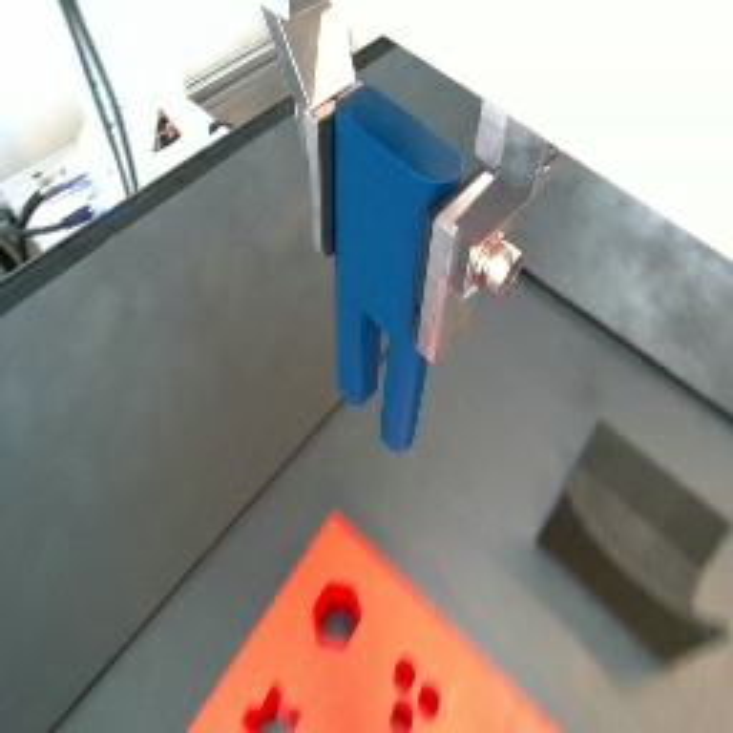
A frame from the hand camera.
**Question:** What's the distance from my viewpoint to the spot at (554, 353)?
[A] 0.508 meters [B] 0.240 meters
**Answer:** A

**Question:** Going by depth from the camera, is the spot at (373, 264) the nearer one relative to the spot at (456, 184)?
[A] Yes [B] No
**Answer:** B

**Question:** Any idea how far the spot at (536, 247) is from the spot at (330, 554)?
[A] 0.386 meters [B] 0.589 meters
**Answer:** A

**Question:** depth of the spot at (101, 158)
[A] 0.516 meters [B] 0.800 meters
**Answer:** A

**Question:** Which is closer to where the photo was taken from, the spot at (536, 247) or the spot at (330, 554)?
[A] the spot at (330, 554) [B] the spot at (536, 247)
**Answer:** A

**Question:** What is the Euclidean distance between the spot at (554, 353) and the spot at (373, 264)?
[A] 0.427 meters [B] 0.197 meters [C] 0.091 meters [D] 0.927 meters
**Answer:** A

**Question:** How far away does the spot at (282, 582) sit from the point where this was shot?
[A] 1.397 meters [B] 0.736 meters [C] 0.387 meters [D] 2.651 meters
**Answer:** C

